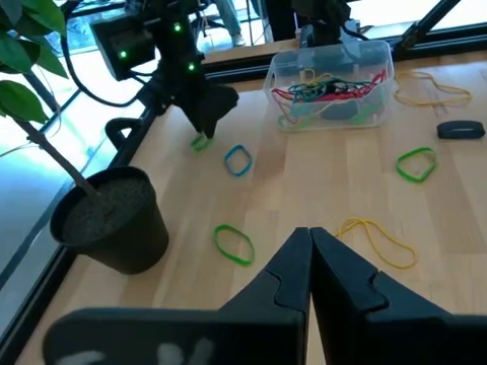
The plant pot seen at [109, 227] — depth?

36.9 cm

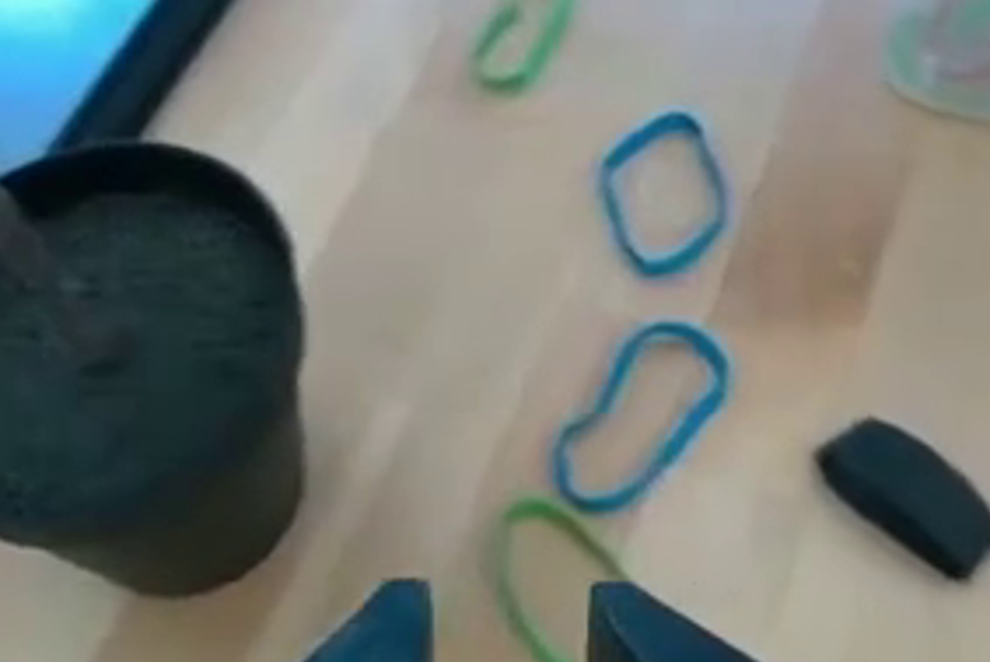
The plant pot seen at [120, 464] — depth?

29.0 cm

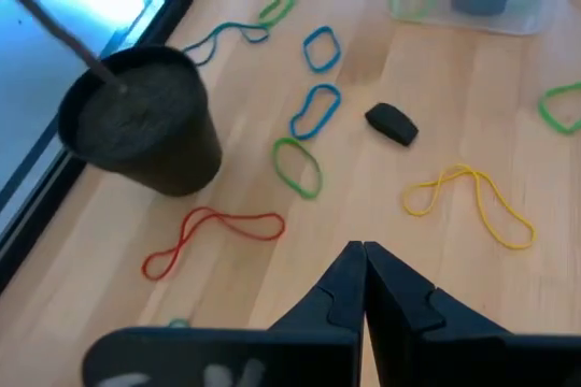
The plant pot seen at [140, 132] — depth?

27.8 cm

